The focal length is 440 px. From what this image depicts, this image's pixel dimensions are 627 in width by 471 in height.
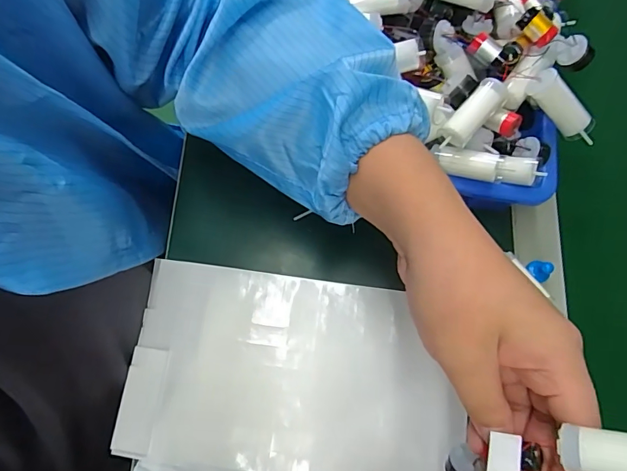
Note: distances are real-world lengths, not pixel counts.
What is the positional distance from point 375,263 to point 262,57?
0.180 meters

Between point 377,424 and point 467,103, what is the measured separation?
0.778 feet

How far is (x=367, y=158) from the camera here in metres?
0.240

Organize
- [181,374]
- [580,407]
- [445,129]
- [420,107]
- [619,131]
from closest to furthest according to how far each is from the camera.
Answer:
[580,407] < [420,107] < [445,129] < [181,374] < [619,131]

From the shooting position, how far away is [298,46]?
26.4 centimetres

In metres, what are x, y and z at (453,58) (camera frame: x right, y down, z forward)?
(0.102, -0.128, 0.316)

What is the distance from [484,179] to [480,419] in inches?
6.44

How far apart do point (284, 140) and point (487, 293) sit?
5.74 inches

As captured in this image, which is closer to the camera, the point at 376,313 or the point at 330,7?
the point at 330,7

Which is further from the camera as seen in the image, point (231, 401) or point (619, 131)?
point (619, 131)

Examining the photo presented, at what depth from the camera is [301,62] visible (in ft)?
0.849

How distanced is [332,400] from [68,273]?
0.661 feet

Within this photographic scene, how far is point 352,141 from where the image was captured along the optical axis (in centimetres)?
23.9

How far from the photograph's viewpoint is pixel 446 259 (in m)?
0.215

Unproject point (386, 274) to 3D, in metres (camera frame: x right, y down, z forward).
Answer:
(0.060, 0.032, 0.354)

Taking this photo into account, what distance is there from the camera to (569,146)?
3.834 ft

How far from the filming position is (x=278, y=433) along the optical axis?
1.061 ft

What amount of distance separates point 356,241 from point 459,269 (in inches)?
6.11

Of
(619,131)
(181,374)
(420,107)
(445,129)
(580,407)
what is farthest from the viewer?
(619,131)

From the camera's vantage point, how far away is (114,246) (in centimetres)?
28.5

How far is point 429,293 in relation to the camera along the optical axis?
8.74 inches

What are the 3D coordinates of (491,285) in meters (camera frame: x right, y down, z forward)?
(0.085, 0.024, 0.209)
